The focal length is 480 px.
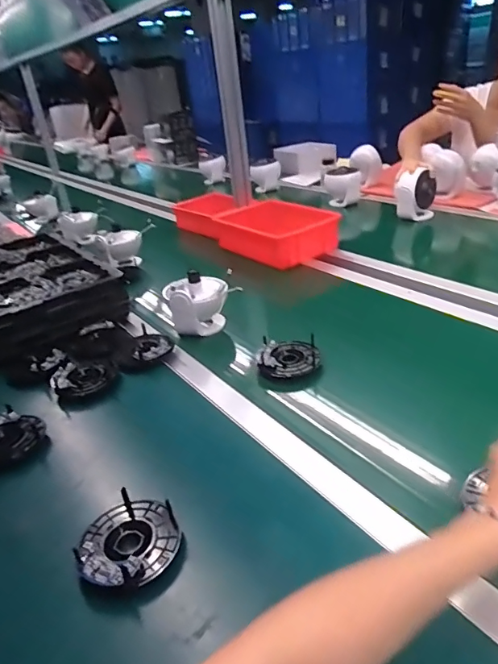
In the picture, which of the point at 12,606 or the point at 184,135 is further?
the point at 184,135

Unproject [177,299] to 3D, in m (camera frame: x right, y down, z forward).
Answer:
(-0.122, -0.056, 0.815)

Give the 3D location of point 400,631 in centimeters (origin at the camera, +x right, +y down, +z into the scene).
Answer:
(9.9, 19.5, 31.0)

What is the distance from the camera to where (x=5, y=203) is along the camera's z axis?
2.38 m

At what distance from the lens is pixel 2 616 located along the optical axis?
44.5 cm

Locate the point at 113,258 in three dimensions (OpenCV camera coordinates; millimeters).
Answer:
(-339, -184, 1188)

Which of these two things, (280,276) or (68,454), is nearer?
(68,454)

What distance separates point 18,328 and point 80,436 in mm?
290

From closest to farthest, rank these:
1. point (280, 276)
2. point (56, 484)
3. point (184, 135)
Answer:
point (56, 484) < point (280, 276) < point (184, 135)

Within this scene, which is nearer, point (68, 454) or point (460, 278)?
point (68, 454)

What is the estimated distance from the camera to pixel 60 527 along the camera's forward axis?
526 millimetres

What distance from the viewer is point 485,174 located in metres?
1.36

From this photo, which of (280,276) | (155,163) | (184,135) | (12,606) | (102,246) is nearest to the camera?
(12,606)

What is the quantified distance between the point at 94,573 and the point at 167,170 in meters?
2.39

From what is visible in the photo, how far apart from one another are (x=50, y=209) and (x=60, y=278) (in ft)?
2.83

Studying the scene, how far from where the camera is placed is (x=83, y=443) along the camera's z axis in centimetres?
64.5

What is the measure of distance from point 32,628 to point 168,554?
0.13m

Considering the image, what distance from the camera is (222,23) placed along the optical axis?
1096 millimetres

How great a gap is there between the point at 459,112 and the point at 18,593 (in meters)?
1.56

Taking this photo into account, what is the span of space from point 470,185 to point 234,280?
0.75 metres

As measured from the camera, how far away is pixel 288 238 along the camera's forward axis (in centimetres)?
108.2

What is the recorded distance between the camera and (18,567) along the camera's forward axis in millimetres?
489

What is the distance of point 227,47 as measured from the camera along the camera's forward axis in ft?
3.66
